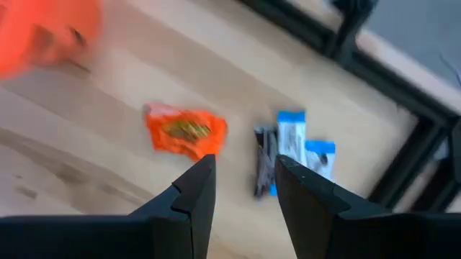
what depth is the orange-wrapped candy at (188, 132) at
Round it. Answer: Somewhere near 23 cm.
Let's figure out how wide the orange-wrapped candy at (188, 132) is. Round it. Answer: Best guess: 4 cm.
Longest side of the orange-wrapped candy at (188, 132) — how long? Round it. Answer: Somewhere around 7 cm.
